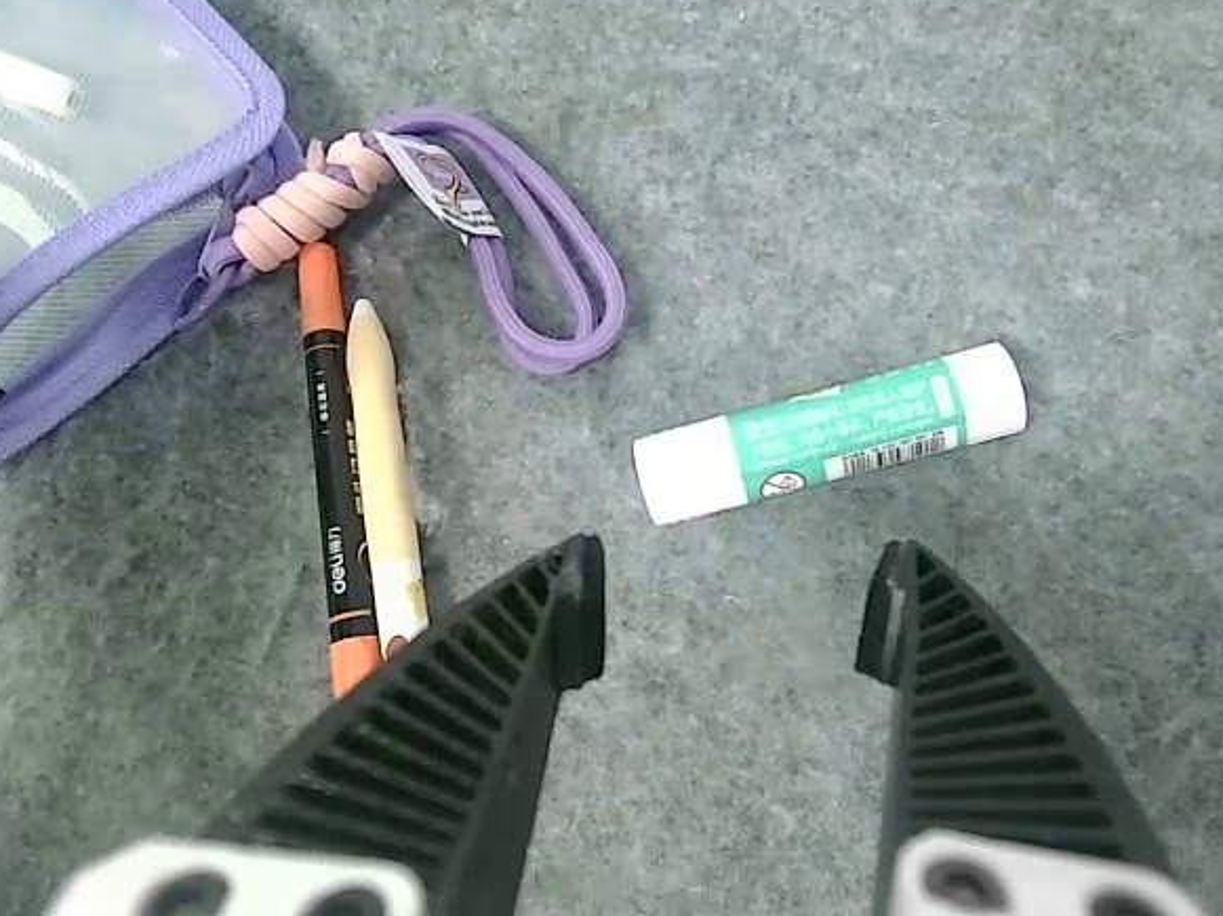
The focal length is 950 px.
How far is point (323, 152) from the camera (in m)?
0.27
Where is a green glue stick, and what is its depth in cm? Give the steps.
Pixel: (834, 434)
Opposite edges: (641, 486), (1021, 383)
Span in the image = √((1021 - 641)² + (486 - 383)²) = 394 px
Physical span ≈ 8.4 cm
Depth = focal length · physical span / span in the image = 950 · 8.4 / 394 = 20.3 cm
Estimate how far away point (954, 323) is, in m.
0.22
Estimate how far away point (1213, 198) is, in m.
0.23
